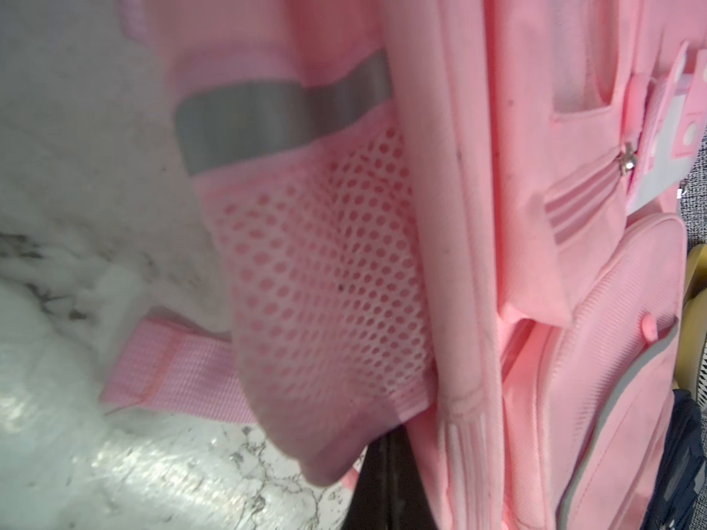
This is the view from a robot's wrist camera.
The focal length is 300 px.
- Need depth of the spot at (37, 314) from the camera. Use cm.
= 8.7
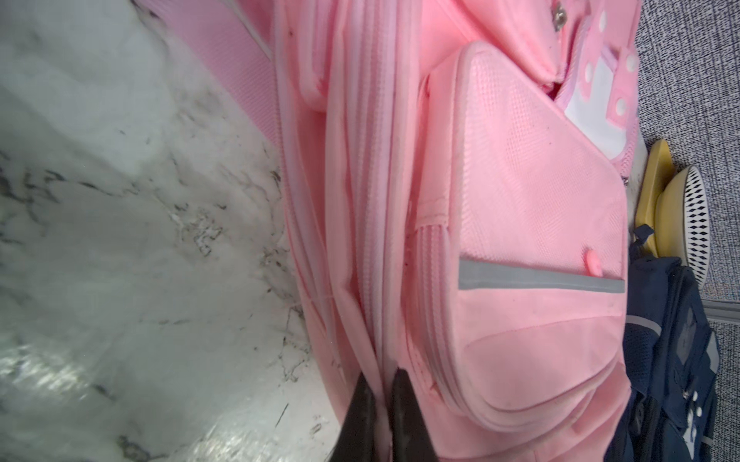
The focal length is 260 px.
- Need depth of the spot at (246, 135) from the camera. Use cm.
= 11.6
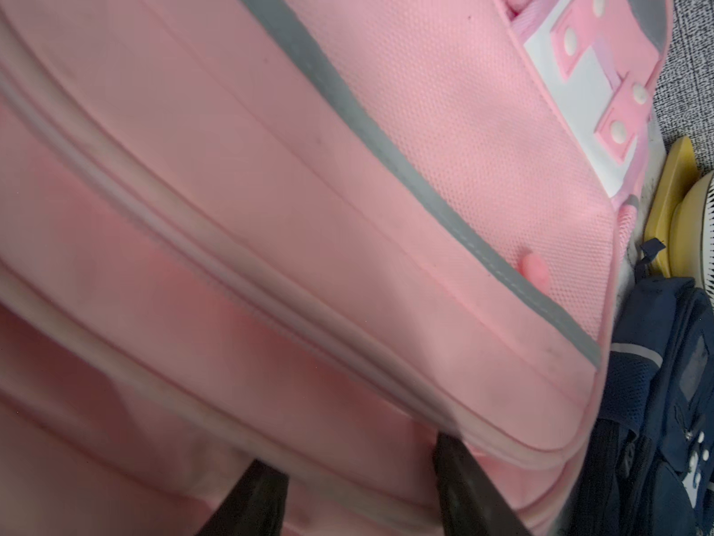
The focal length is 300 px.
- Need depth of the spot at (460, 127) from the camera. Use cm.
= 10.6
